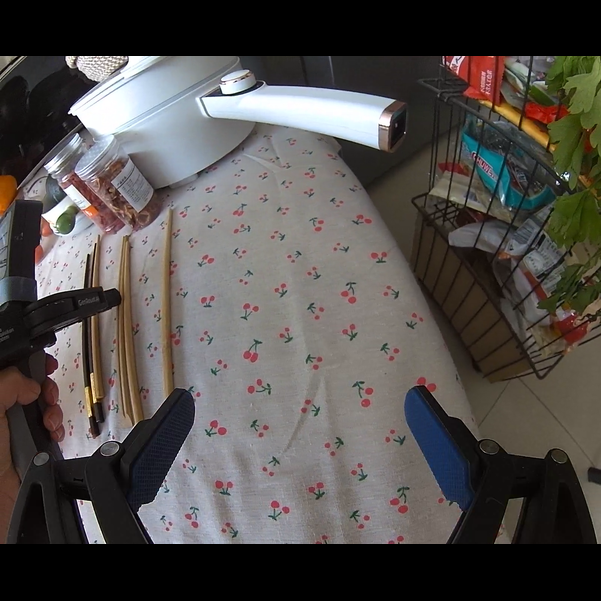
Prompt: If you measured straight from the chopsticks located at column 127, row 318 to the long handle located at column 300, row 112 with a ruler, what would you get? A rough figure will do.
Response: Somewhere around 25 centimeters.

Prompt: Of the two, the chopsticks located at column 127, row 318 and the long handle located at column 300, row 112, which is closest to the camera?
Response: The long handle sits closer.

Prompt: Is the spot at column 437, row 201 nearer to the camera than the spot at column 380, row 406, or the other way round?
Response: That's the spot at column 380, row 406.

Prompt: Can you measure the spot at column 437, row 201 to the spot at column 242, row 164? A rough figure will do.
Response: It's about 27 centimeters.

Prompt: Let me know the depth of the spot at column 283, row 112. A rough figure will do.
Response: It's about 19 centimeters away.

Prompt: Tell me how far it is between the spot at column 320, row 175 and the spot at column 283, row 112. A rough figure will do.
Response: I'd say 10 centimeters.

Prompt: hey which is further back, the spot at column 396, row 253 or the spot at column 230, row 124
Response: The spot at column 230, row 124, by depth.

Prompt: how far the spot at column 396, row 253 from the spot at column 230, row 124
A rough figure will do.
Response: Best guess: 25 centimeters.

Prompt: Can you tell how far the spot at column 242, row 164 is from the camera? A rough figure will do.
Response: Maybe 31 centimeters.

